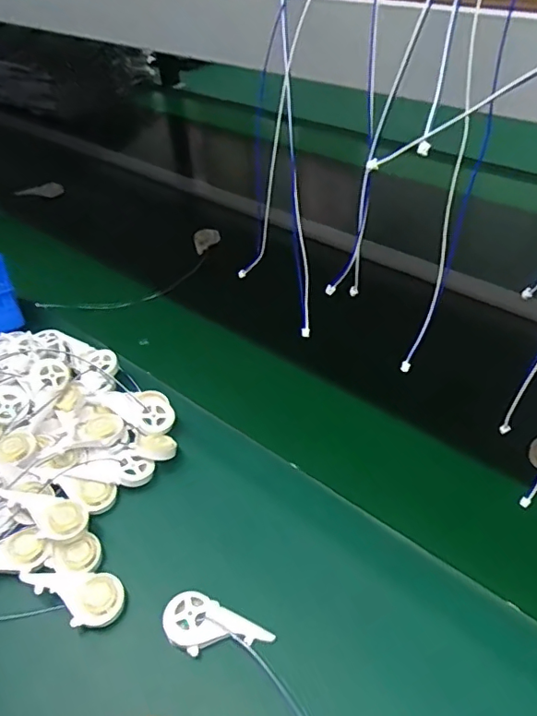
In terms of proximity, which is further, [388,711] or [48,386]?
[48,386]

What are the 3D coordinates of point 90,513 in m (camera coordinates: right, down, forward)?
(-0.183, 0.160, 0.531)

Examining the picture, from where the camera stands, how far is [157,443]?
22.74 inches

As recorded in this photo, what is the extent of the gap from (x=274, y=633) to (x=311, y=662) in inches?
1.51

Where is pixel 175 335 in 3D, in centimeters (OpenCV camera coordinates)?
(-13.8, -3.4, 76.9)

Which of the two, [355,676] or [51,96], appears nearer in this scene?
[355,676]

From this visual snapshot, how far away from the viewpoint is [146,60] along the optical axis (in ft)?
5.284

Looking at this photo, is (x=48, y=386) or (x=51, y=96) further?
(x=51, y=96)

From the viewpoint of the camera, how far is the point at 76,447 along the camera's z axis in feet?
1.869

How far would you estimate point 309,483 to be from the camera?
53.5 cm

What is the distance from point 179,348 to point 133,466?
0.242m

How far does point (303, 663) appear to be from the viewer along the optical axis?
0.437 m

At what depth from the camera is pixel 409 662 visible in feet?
1.426

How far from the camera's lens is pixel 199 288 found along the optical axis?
0.904m

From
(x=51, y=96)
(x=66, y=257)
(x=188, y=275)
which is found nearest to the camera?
(x=188, y=275)

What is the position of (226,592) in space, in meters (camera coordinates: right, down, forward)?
(-0.038, 0.214, 0.469)

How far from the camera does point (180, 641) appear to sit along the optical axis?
44.0 cm

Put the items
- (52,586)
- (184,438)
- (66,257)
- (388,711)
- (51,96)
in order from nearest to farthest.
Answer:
1. (388,711)
2. (52,586)
3. (184,438)
4. (66,257)
5. (51,96)

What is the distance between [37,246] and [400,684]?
3.124ft

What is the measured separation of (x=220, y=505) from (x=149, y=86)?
1597mm

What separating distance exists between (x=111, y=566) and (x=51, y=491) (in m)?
0.105

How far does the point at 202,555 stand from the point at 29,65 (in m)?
1.363

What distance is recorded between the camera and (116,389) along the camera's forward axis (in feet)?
2.123
